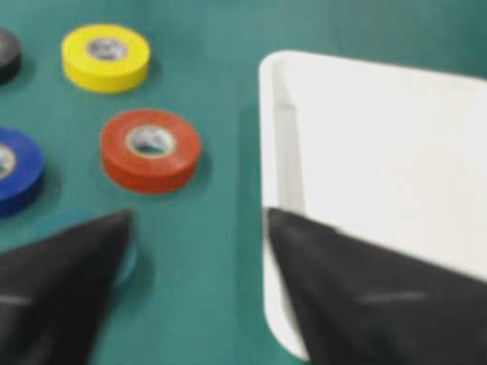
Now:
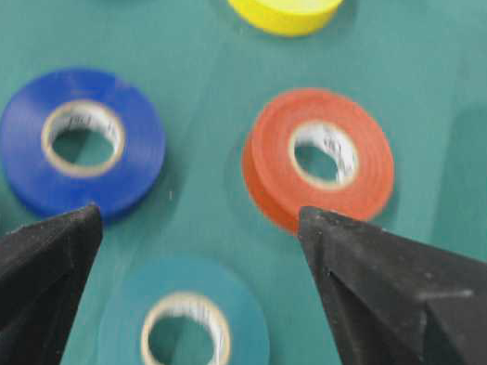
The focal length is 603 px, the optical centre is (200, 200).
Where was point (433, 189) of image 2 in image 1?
[236, 153]
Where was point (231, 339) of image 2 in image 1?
hidden
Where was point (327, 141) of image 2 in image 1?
[154, 138]
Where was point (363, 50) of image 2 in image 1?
[171, 90]
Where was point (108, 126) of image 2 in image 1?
[3, 157]
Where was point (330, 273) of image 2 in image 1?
on the gripper
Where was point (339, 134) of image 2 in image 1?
[159, 129]
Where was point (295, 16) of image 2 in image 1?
[116, 76]
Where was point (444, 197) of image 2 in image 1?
[244, 156]
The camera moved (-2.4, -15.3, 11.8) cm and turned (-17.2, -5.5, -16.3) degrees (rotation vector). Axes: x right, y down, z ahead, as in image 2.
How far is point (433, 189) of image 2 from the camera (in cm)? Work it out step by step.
Match in image 1: (236, 153)
Lens distortion: small
Without the rotation = (236, 153) rotated by (17.2, 5.5, 16.3) degrees = (339, -17)
Parallax in y = -17 - 189 = -206 px
Pixels from centre = -17 - 200 = -217 px
Depth = (focal length × move down - pixels from centre × move ahead) / parallax = (603 × (-15.3) - (-217) × 11.8) / (-206) = (-9225.9 - (-2560.6)) / (-206) = -6665.3 / (-206) = 32.4 cm
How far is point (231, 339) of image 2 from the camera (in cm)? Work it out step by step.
Match in image 1: hidden, so can't triangulate
Estimated depth ≈ 25.1 cm
